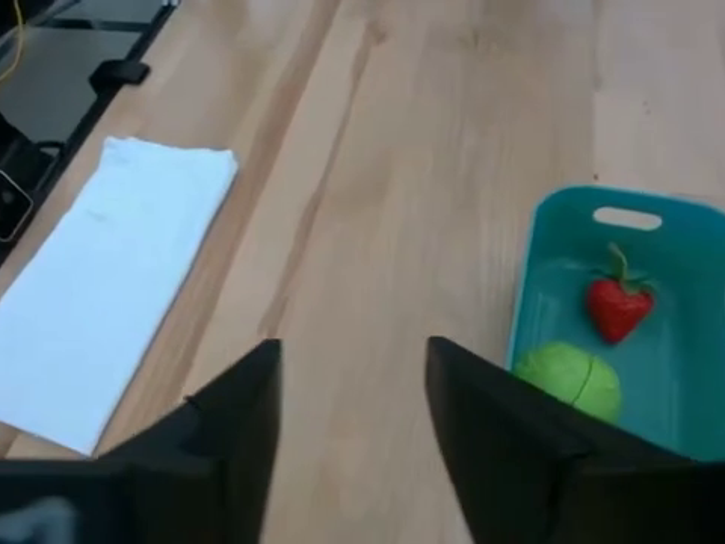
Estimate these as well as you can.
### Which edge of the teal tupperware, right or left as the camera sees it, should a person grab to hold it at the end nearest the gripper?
Left

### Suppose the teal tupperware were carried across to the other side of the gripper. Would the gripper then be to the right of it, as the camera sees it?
Yes

